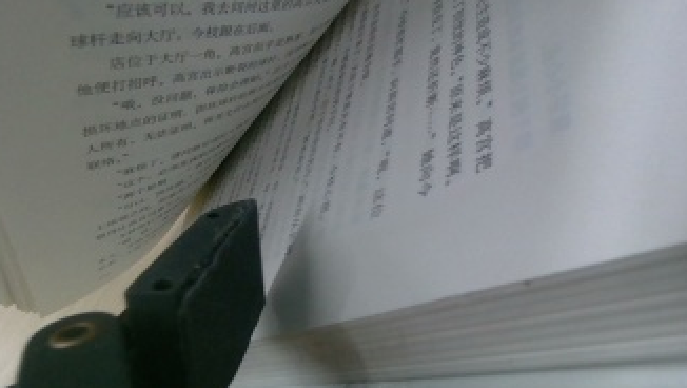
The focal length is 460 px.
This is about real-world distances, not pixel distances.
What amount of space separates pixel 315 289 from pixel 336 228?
0.013 metres

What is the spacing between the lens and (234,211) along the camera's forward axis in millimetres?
93

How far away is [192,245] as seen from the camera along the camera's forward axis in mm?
80

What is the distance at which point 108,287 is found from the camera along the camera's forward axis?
0.231m

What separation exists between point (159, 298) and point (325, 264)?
34mm

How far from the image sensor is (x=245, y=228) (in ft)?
0.296

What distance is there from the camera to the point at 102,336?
2.48 inches

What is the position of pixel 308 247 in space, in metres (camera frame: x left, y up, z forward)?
(0.007, -0.012, 0.101)

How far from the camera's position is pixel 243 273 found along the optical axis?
8.6cm

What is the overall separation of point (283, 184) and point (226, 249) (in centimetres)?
6.6

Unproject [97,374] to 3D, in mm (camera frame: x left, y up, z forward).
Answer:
(29, -21, 55)

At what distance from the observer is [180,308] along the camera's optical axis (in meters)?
0.065

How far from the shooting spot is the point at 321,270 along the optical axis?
9.2cm

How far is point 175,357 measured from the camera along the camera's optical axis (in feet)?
0.215

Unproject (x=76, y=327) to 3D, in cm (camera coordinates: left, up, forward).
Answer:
(3.8, -1.9, 6.7)
